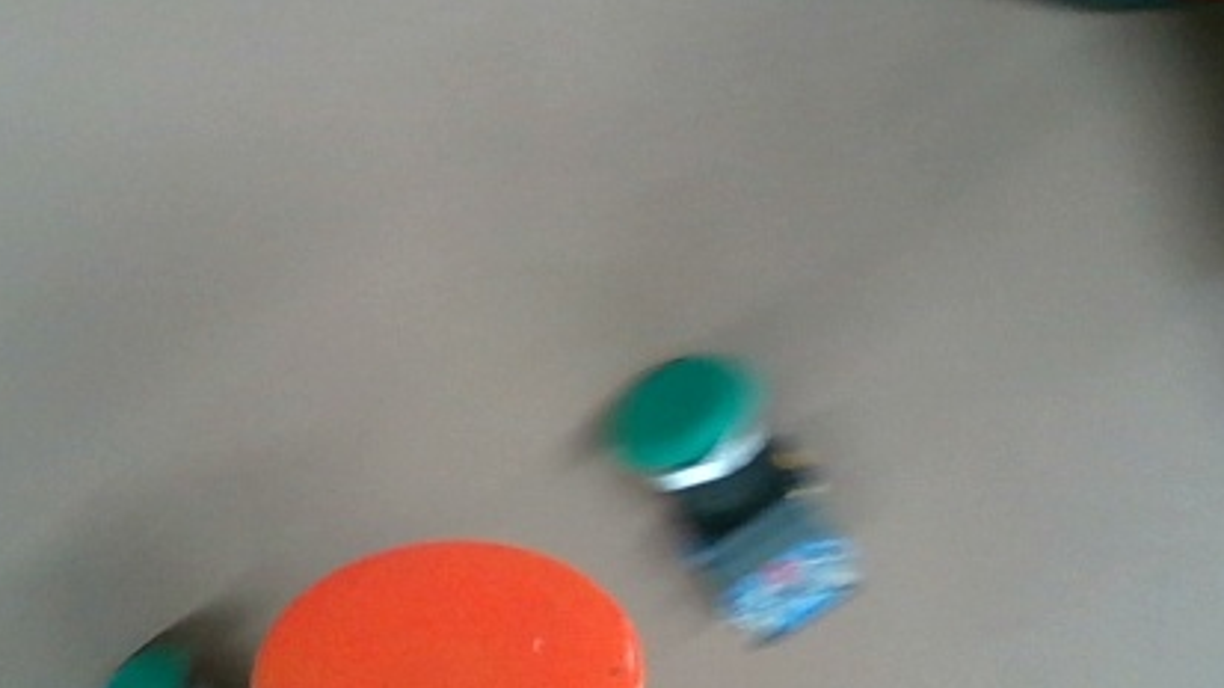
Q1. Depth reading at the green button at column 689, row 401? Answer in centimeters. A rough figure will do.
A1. 29 centimetres

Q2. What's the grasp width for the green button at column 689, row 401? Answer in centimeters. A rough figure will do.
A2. 4 centimetres

